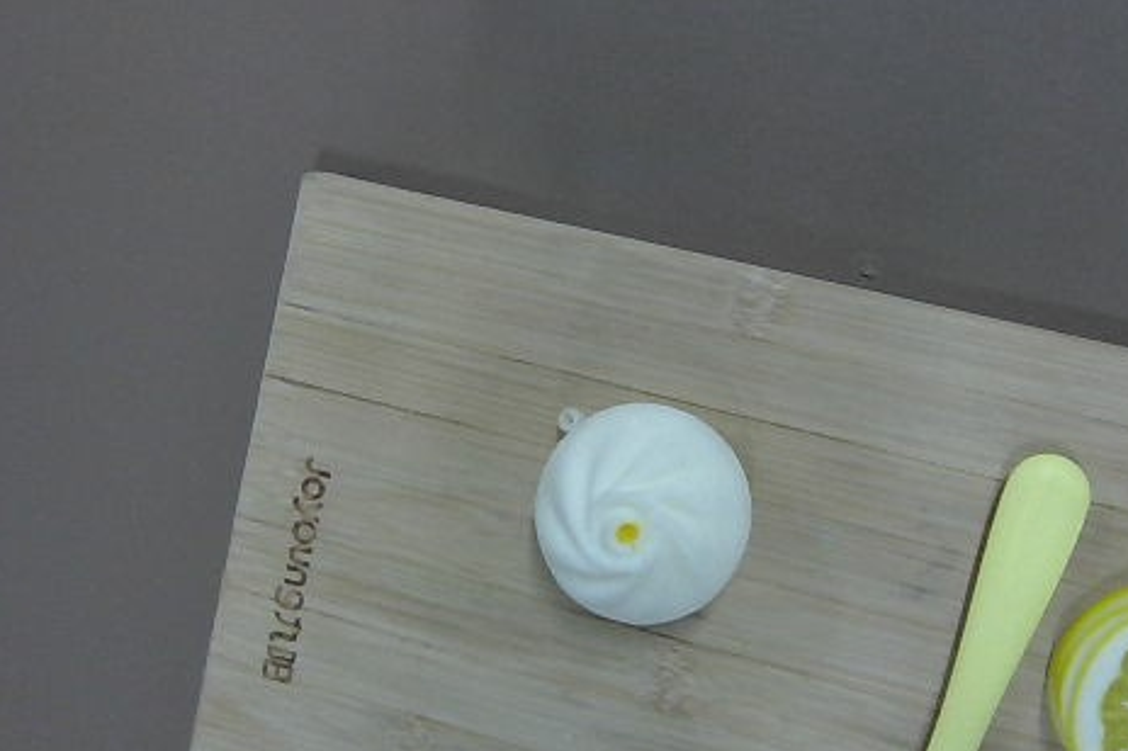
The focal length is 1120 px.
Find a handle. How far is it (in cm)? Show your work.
Location: (1046, 497)
Edge pixels: (970, 604), (1037, 626)
Span in the image = √((1037 - 970)² + (626 - 604)²) = 71 px
Real span ≈ 1.8 cm
Distance = focal length · real span / span in the image = 1120 · 1.8 / 71 = 28.4 cm
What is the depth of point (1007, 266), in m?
0.32
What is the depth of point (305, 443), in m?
0.34
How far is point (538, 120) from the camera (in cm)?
34.4
